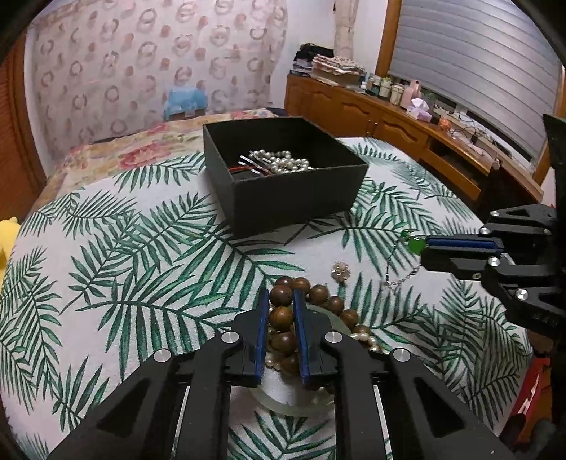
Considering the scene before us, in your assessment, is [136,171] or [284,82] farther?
[284,82]

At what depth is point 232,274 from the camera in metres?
0.158

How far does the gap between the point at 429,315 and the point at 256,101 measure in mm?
2153

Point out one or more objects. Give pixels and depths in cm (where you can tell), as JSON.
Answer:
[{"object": "small flower-shaped brooch", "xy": [340, 271], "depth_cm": 16.1}, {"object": "wooden cabinet", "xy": [408, 128], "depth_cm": 102.6}, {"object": "black open box", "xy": [282, 196], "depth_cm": 16.7}, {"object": "brown wooden bead bracelet", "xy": [282, 295]}, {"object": "leaf-print cloth", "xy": [120, 265], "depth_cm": 14.6}, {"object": "pearl strand", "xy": [282, 162]}]

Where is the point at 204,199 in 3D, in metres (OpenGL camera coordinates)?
(-0.078, 0.031, -0.213)

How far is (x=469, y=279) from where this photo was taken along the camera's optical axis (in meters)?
0.093

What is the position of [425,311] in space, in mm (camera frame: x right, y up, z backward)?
(122, -68, -151)

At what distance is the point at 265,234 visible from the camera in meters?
0.189

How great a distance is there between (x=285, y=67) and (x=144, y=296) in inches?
90.74

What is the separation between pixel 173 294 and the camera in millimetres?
139

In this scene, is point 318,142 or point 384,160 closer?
point 318,142

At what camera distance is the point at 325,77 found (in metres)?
1.450

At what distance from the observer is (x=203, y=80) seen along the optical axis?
150.7 cm

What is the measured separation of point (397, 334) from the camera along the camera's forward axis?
0.448ft

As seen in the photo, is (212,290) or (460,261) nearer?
(460,261)

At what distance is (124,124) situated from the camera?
4.481ft

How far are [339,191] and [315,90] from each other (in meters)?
1.802

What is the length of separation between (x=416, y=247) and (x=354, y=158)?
114 millimetres
